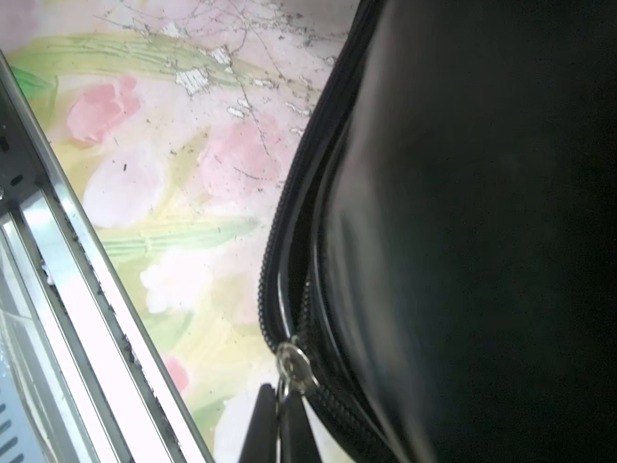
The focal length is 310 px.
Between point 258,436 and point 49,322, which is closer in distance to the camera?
point 258,436

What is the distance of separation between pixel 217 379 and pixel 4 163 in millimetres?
230

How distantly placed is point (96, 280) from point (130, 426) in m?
0.097

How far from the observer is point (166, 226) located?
0.221m

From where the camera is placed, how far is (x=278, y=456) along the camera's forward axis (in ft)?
0.221

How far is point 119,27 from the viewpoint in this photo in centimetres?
25.2

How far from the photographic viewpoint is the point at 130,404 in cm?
19.9

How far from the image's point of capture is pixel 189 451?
19.5cm

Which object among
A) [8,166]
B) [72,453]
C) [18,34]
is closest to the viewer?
[72,453]

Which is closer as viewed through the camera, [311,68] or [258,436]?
[258,436]

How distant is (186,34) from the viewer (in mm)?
251

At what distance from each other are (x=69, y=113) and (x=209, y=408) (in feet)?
0.808

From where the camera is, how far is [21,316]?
0.675 feet

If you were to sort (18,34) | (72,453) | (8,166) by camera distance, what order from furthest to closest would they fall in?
(18,34), (8,166), (72,453)

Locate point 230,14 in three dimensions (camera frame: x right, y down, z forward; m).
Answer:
(-0.068, -0.174, 0.254)

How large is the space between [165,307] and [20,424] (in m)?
0.121

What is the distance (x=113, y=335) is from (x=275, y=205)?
0.144 metres

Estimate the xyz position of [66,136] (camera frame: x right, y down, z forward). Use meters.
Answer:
(-0.203, -0.074, 0.233)

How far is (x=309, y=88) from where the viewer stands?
0.794 ft

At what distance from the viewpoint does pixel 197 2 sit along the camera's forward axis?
0.842 ft

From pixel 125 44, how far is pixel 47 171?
0.398ft

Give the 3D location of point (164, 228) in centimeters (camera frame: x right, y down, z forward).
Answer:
(-10.9, -0.2, 22.1)
